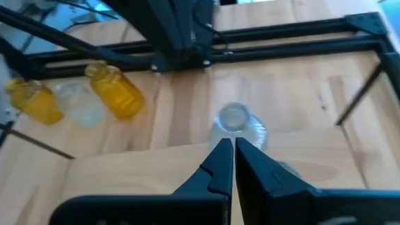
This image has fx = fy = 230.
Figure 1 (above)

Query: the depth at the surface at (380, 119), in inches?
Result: About 12.9 in
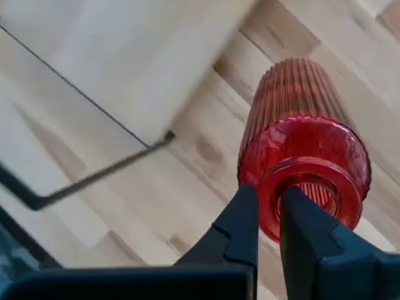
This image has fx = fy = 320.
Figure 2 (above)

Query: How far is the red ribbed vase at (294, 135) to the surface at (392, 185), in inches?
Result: About 9.1 in
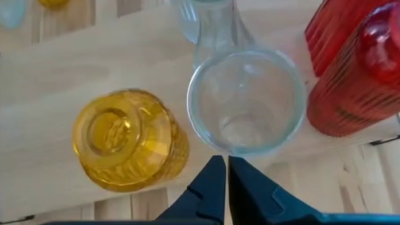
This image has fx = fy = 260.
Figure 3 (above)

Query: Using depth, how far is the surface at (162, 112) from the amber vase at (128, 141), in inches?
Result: About 1.2 in
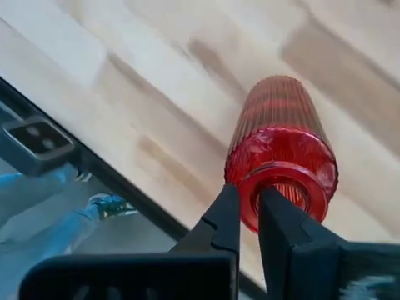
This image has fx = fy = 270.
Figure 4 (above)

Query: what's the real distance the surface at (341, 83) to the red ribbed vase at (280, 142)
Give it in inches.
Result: About 5.5 in
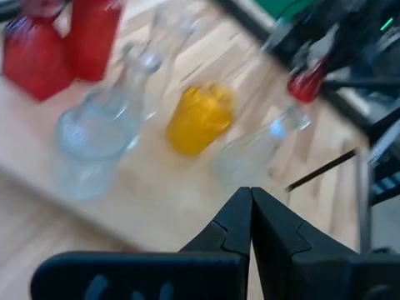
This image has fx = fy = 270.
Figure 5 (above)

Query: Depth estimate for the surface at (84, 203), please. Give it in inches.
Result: About 11.6 in
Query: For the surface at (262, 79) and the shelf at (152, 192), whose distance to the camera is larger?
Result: The surface at (262, 79)
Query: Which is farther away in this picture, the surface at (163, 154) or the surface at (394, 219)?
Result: The surface at (394, 219)
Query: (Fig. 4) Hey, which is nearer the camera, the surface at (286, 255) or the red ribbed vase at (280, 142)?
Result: The surface at (286, 255)
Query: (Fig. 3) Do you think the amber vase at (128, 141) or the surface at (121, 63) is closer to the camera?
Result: The amber vase at (128, 141)
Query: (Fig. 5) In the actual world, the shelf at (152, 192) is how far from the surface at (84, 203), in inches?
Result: About 2.9 in
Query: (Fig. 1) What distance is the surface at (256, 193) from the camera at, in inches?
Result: About 2.6 in
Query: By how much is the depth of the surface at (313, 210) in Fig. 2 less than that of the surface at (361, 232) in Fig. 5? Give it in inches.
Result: 17.9 in
